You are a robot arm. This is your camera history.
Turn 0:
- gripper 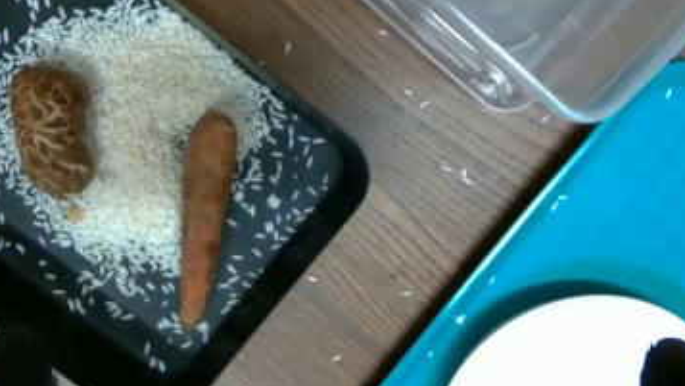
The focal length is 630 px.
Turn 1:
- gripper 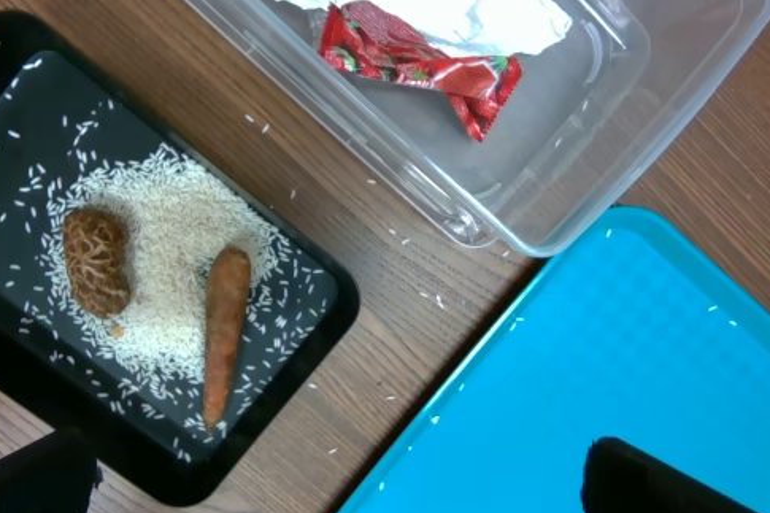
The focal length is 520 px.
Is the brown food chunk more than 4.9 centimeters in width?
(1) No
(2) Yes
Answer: (1) No
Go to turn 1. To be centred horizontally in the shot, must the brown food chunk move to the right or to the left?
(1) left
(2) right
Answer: (2) right
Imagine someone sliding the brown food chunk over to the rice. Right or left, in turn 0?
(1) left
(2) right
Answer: (2) right
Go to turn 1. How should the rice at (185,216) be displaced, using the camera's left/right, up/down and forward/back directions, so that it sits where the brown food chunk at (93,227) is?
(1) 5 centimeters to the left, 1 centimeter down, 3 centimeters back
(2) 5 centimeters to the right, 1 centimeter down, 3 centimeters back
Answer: (1) 5 centimeters to the left, 1 centimeter down, 3 centimeters back
